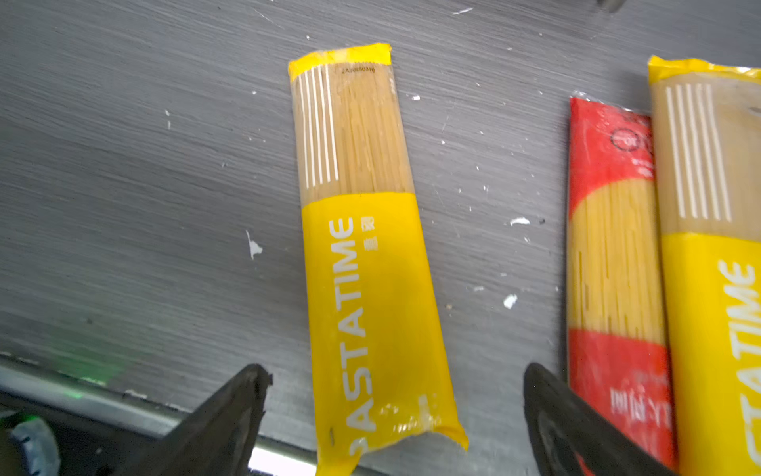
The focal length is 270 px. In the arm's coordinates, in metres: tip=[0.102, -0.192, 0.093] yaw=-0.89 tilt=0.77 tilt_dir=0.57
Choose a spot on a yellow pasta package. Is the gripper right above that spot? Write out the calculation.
Yellow pasta package: pixel (384, 397)
Going straight down, the gripper lands at: (376, 358)
Gap right in the picture ≈ 0.005 m
Gap up in the picture ≈ -0.018 m
Picture right, in the arm's axes = (cos(yaw), sin(yaw)) = (cos(-0.89), sin(-0.89)) = (0.629, -0.777)
Picture up, in the arm's axes = (-sin(yaw), cos(yaw)) = (0.777, 0.629)
Move = gap right × picture right + gap up × picture up = 0.005 × (0.629, -0.777) + (-0.018) × (0.777, 0.629) = (-0.011, -0.015) m
Target = tip + move = (0.102, -0.192) + (-0.011, -0.015) = (0.091, -0.207) m
Length of the move = √((-0.011)² + (-0.015)²) = 0.019 m
Lined up (within 0.02 m)? 0.019 < 0.02, so yes
